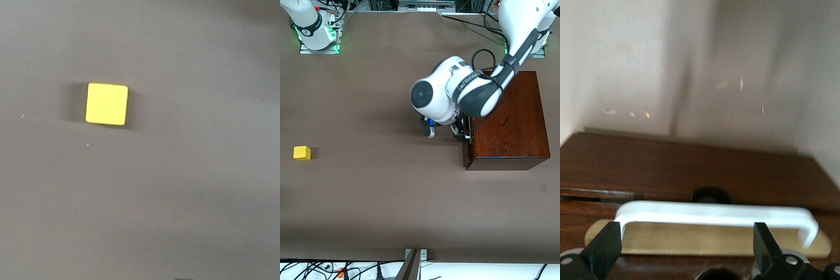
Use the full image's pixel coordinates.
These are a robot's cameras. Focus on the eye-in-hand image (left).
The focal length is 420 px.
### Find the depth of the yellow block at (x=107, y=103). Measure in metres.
0.534 metres

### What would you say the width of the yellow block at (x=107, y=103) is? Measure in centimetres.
5.2 centimetres

